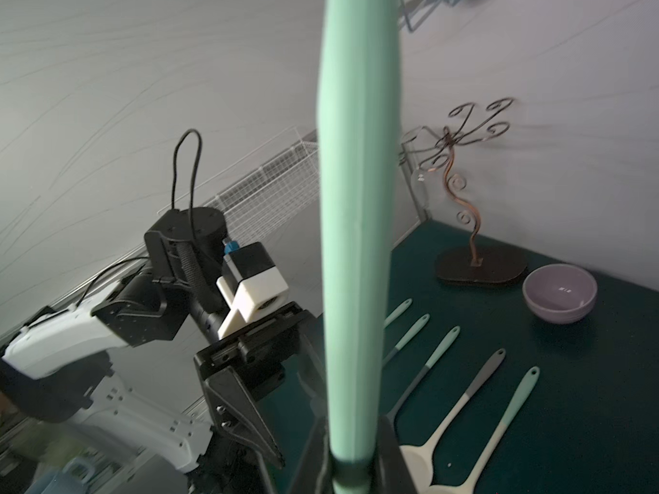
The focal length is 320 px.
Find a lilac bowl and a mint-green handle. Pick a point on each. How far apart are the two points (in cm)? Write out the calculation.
Lilac bowl: pixel (559, 287), depth: about 64.3 cm
Mint-green handle: pixel (453, 333), depth: about 70.8 cm
Offset across the image: about 21.3 cm
Depth offset = 70.8 - 64.3 = 6.5 cm
Distance = sqrt(offset across the image^2 + depth offset^2) = sqrt(21.3^2 + 6.5^2) = 22.3 cm
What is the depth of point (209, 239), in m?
0.32
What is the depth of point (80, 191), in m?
0.64
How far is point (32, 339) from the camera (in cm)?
39.3
